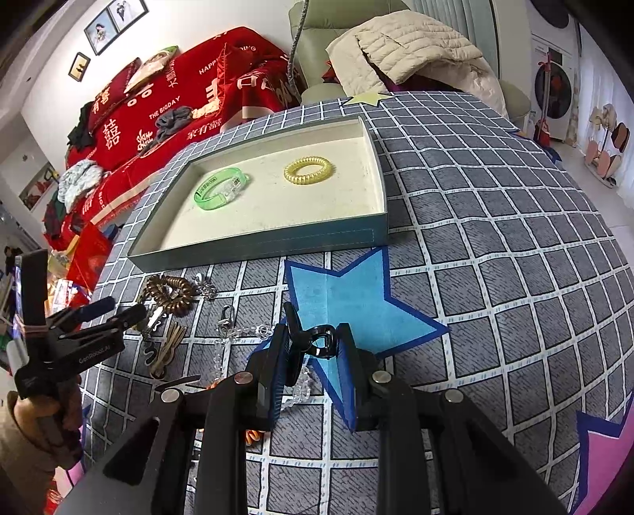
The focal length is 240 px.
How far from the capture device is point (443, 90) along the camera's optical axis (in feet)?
1.692

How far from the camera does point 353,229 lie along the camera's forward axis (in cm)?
17.8

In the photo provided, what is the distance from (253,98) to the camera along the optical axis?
0.793 meters

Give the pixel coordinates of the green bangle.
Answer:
[222,188]

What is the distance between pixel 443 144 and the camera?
10.07 inches

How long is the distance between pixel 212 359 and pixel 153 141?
5.330 ft

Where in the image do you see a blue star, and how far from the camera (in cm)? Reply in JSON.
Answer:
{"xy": [357, 301], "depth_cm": 17.0}

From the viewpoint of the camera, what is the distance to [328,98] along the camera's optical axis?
2.090 feet

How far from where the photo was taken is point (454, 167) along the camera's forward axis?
22.3 centimetres

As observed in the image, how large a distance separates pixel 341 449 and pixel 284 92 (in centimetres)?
121.1

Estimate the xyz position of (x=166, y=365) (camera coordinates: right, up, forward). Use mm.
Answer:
(-129, -85, 179)

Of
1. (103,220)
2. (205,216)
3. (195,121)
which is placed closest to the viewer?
(205,216)

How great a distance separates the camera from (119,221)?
1286mm

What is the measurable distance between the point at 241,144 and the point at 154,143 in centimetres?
131.6

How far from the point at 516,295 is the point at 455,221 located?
3.33 inches

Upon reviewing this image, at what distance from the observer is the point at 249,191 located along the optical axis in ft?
0.931

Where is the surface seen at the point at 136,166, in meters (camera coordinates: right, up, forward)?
(-1.039, 0.626, 1.085)

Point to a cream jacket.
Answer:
[408,48]

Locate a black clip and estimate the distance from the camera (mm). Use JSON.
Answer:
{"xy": [323, 341], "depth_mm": 121}

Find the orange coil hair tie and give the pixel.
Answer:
[254, 435]

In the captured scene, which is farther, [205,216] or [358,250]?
[205,216]

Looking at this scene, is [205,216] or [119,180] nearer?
[205,216]
